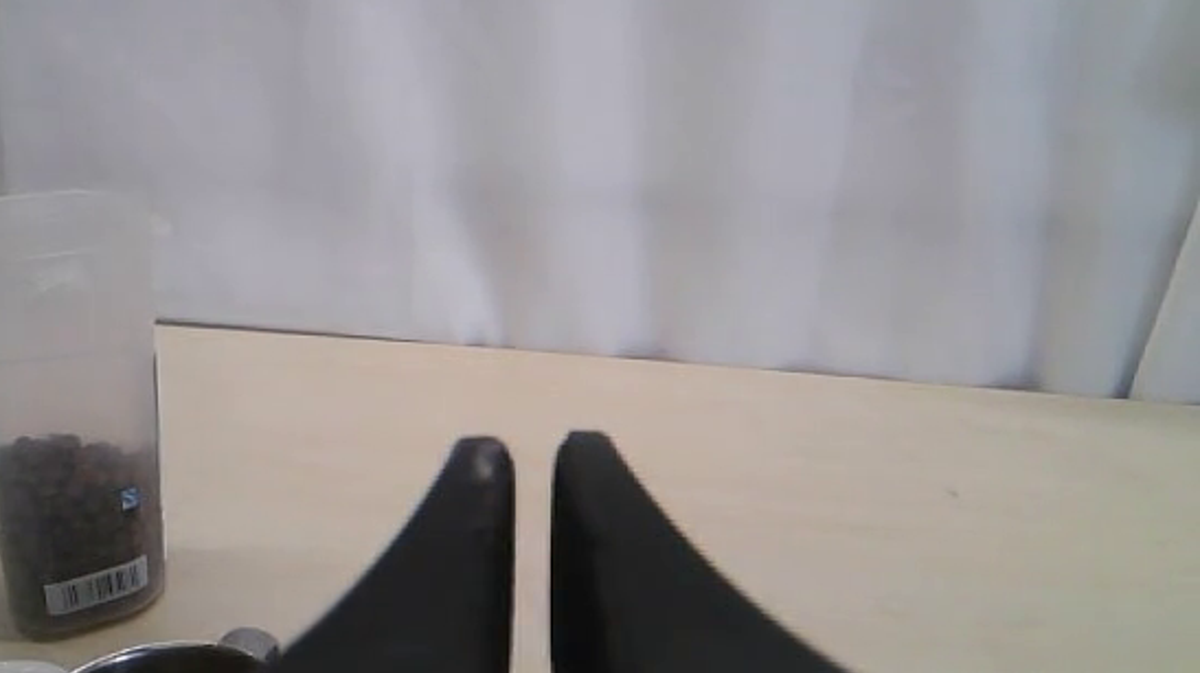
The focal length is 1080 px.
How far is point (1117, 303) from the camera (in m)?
0.644
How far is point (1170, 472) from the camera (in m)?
0.591
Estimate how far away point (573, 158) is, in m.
0.643
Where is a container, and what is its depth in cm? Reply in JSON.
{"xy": [47, 270], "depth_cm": 37.3}
